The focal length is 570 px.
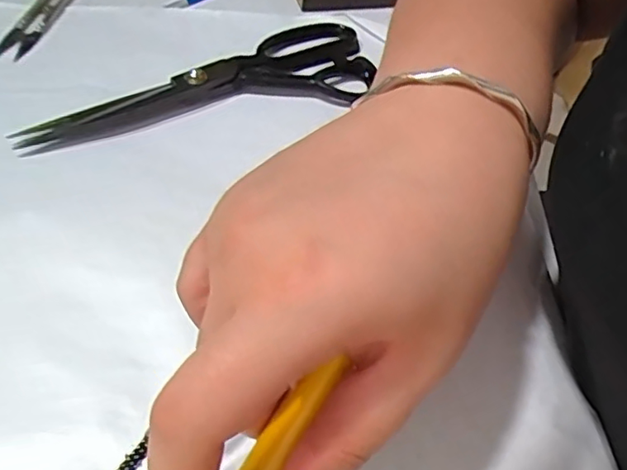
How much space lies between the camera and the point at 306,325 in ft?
0.46

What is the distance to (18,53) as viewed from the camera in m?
0.42

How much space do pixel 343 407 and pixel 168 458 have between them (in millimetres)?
52

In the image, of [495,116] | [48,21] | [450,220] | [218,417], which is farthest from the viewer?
[48,21]

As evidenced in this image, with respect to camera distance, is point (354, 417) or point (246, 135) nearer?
point (354, 417)

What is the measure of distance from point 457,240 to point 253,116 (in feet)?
0.89

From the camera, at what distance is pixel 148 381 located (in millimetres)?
261

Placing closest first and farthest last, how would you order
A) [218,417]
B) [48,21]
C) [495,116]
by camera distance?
1. [218,417]
2. [495,116]
3. [48,21]

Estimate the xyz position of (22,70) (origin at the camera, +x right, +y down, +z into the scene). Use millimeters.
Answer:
(-200, -113, 398)

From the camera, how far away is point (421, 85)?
193 mm

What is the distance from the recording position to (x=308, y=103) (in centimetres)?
41.0

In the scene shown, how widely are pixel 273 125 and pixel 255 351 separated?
0.958ft

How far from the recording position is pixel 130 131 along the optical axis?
369 mm

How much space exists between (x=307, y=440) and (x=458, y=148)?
3.91 inches

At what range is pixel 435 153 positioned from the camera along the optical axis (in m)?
0.17

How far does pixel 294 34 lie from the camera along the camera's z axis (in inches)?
17.61

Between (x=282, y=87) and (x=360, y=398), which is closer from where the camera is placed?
(x=360, y=398)

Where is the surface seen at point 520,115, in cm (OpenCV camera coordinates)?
(6.9, -4.0, 19.0)

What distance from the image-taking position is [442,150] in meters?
0.17

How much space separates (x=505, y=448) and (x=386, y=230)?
145mm

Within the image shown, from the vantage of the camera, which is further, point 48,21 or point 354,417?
point 48,21

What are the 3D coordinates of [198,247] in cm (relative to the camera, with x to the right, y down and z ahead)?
(-4.0, 0.4, 19.9)

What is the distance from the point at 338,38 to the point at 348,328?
0.35 m
